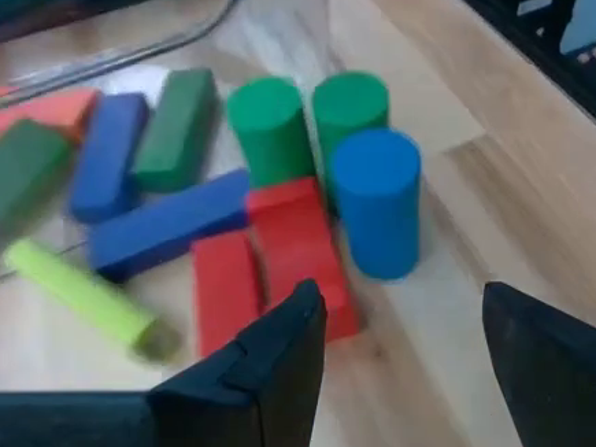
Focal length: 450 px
To drag a selection box from the center of the yellow-green bar at (x=85, y=299) to the center of the blue cylinder at (x=376, y=195) in top-origin pixel coordinates, would the y displacement be positive or negative?
(1) positive
(2) negative
=> (2)
As a shutter curtain closes across the frame starting from the right, which is hidden last, the blue cylinder at (x=376, y=195) or the yellow-green bar at (x=85, y=299)?
(1) the blue cylinder
(2) the yellow-green bar
=> (2)
Suppose a half-photo thumbnail must include the blue bar at (x=174, y=224). Which half, left or right, should it show?
(1) left
(2) right
=> (1)
Is the yellow-green bar at (x=85, y=299) lost if only the right half of the frame is kept?
(1) yes
(2) no
=> (1)
Pushing the blue cylinder at (x=376, y=195) in a straight line until it touches the blue bar at (x=174, y=224): which way does the blue cylinder at (x=376, y=195) travel in the camera's view, left or right?
(1) left
(2) right
=> (1)
